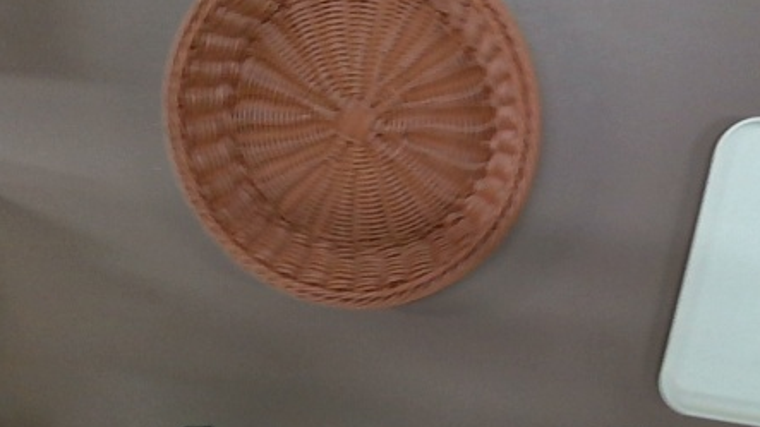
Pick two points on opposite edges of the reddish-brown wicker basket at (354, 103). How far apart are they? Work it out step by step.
True size ≈ 29.0 cm
Opposite edges: (167, 116), (539, 116)
Size in pixels = 539 - 167 = 372 px
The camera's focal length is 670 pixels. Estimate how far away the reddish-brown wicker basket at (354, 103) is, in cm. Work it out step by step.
Depth = focal length * true size / size in pixels = 670 * 29.0 / 372 = 52.2 cm
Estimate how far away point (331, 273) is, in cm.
55.6
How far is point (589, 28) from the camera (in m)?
0.534
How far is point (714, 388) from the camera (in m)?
0.593
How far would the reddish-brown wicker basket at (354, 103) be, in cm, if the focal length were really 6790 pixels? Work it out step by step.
Depth = focal length * true size / size in pixels = 6790 * 29.0 / 372 = 529.3 cm
